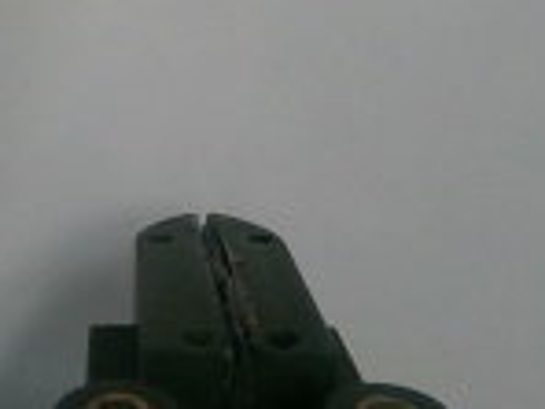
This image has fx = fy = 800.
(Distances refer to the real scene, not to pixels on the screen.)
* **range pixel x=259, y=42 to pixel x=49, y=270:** 4.9cm
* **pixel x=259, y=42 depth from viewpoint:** 12.9cm
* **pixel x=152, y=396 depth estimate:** 7.0cm
